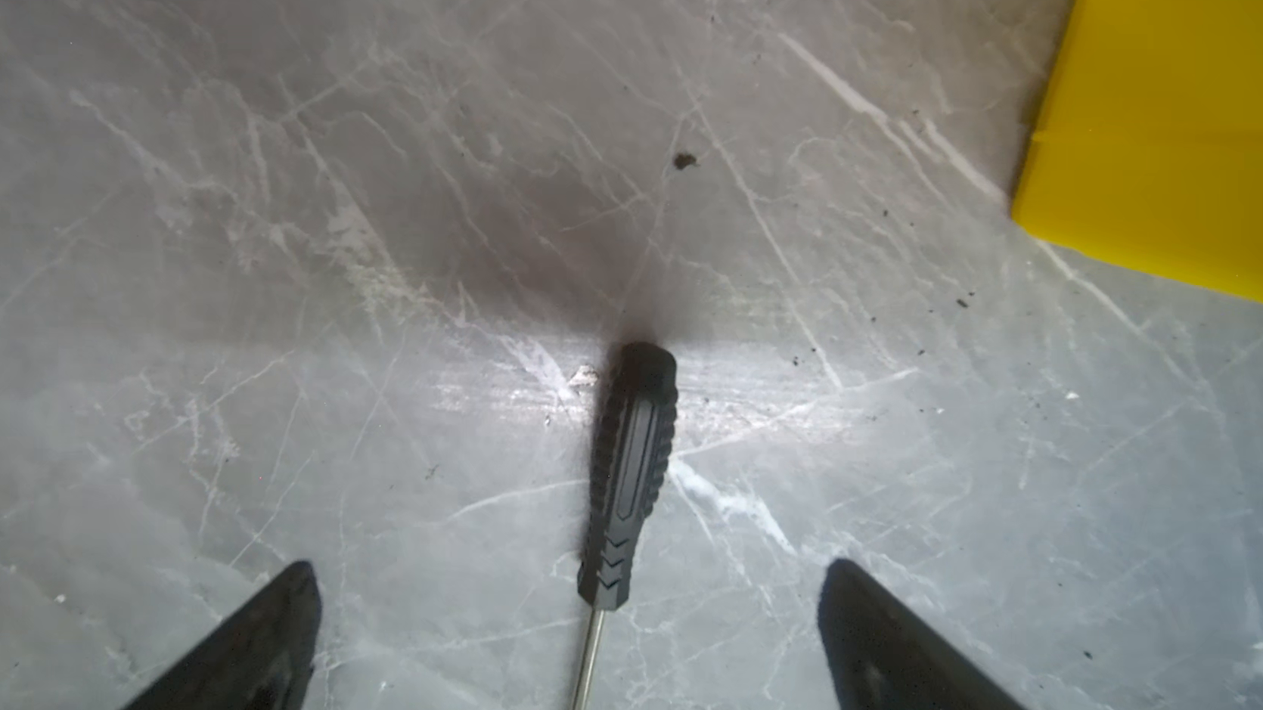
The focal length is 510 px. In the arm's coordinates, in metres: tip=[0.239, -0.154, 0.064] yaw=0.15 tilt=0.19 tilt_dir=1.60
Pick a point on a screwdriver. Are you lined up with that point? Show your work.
Screwdriver: pixel (638, 420)
Spot straight below the gripper: (576, 435)
Error right in the image ≈ 0.015 m
Error up in the image ≈ 0.013 m
Image right, in the arm's axes = (cos(yaw), sin(yaw)) = (cos(0.15), sin(0.15)) = (0.989, 0.149)
Image up, in the arm's axes = (-sin(yaw), cos(yaw)) = (-0.149, 0.989)
Move = error right × image right + error up × image up = 0.015 × (0.989, 0.149) + 0.013 × (-0.149, 0.989) = (0.013, 0.015) m
Goal = tip + move = (0.239, -0.154) + (0.013, 0.015) = (0.252, -0.139) m
Distance to move = √(0.013² + 0.015²) = 0.01985 m
Lined up (within 0.02 m)? 0.01985 < 0.02, so yes
